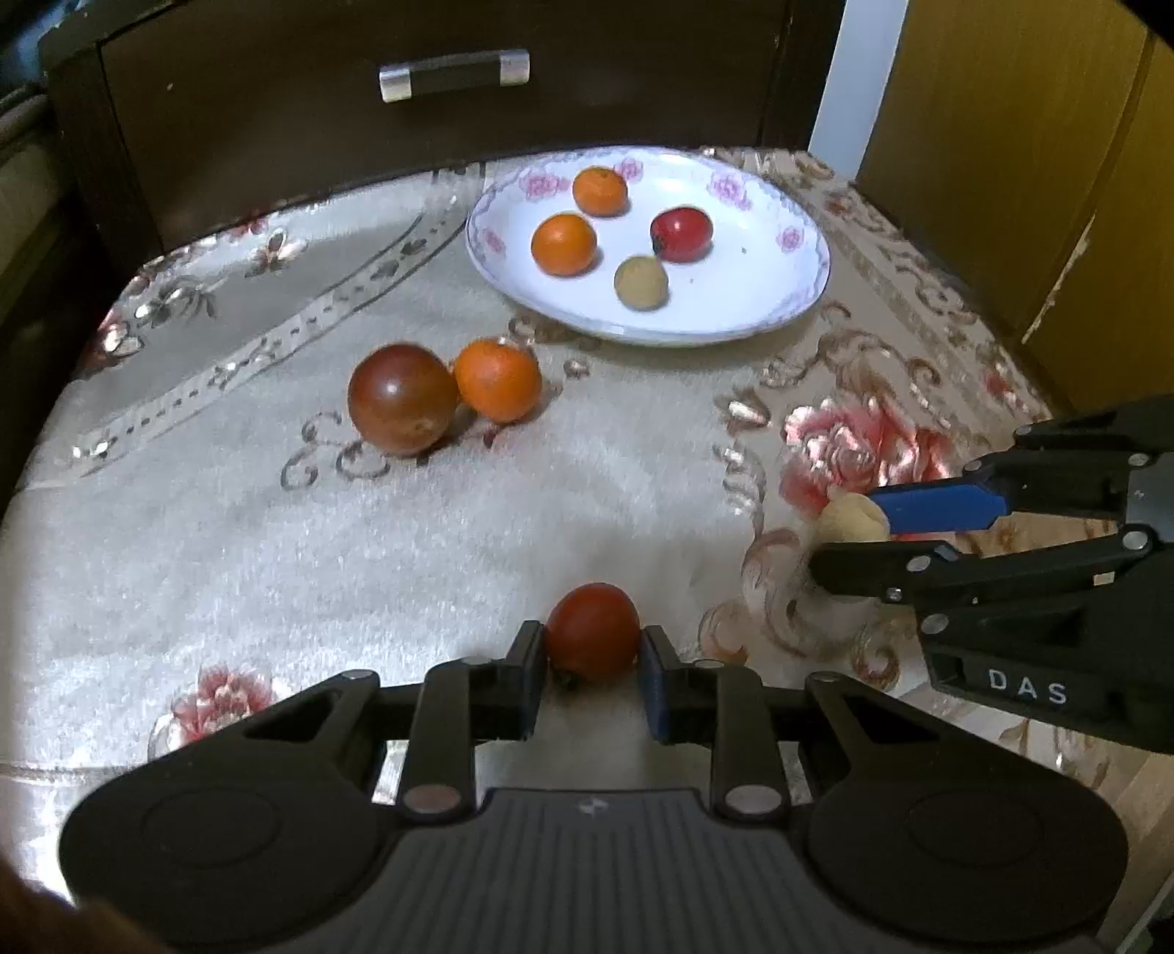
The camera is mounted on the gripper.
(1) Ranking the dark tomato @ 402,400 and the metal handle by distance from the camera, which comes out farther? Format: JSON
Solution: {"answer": "metal handle"}
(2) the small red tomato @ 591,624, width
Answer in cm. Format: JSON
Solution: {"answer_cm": 2.6}
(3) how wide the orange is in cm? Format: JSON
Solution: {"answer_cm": 3.2}
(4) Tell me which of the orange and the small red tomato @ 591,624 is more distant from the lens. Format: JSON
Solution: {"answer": "orange"}
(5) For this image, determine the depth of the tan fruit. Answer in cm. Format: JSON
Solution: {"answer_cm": 17.3}
